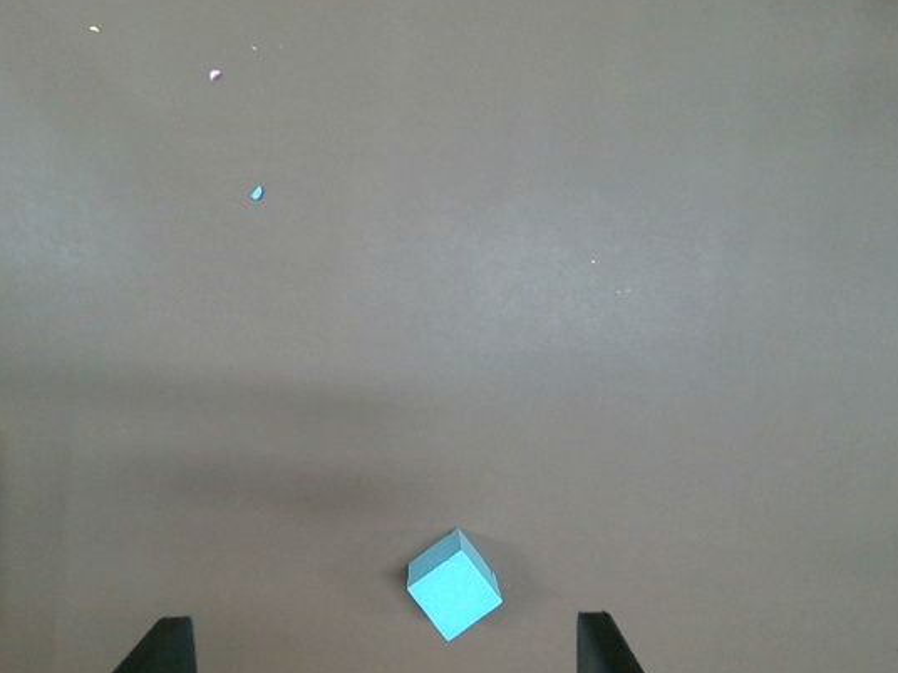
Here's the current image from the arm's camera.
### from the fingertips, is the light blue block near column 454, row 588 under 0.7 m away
yes

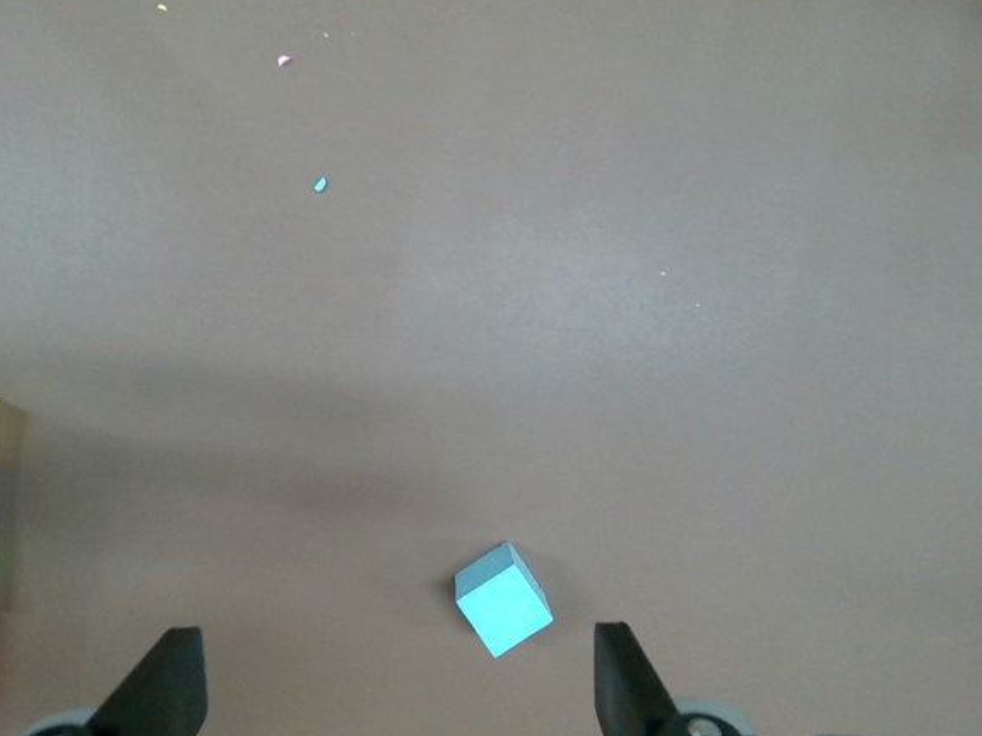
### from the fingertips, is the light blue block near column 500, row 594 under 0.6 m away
yes

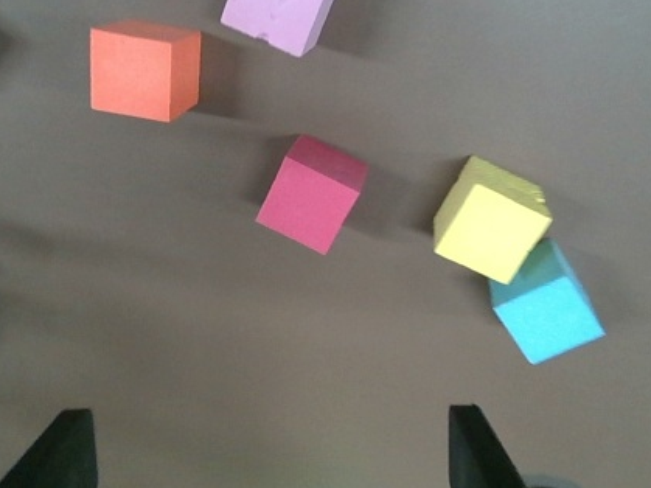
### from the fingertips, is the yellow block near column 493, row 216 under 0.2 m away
no

